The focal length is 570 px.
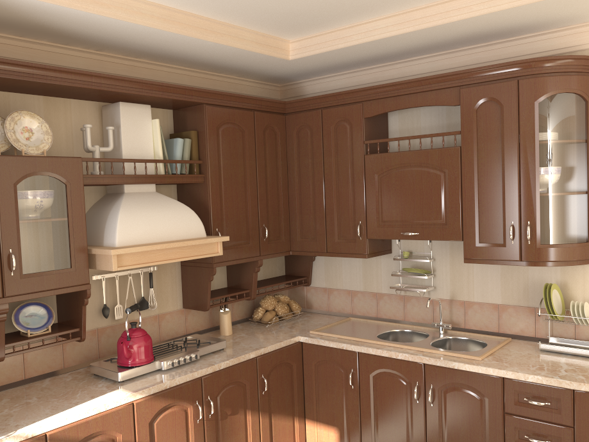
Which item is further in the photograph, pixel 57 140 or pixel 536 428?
pixel 57 140

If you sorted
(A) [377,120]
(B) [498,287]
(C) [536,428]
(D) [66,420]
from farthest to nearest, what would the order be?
(A) [377,120] > (B) [498,287] > (C) [536,428] > (D) [66,420]

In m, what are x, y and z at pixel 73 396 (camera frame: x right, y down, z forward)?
(-0.99, 0.79, 2.53)

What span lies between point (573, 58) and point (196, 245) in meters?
2.10

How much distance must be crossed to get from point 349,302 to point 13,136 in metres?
2.36

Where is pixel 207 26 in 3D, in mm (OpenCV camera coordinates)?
(-441, -982, 2875)

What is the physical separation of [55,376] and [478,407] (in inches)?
82.7

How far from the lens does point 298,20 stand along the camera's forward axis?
2972 mm

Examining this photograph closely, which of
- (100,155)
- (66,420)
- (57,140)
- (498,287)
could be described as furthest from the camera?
(498,287)

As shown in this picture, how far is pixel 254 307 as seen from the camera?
3999 millimetres

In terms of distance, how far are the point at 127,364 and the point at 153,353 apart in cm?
27

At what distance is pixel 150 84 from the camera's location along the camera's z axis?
293 cm

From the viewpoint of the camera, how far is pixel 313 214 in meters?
3.72

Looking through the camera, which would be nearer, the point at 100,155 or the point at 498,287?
the point at 100,155

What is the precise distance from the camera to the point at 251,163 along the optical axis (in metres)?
3.55

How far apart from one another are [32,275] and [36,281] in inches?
1.4

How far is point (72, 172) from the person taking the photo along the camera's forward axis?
2.62 m

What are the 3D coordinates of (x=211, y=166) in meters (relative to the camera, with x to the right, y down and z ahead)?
(-0.48, -0.32, 3.29)

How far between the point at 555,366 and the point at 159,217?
6.84 feet

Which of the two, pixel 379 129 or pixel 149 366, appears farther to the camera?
pixel 379 129

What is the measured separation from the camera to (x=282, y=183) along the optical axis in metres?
3.78

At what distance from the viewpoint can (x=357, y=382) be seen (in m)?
3.21

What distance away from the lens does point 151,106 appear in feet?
10.8
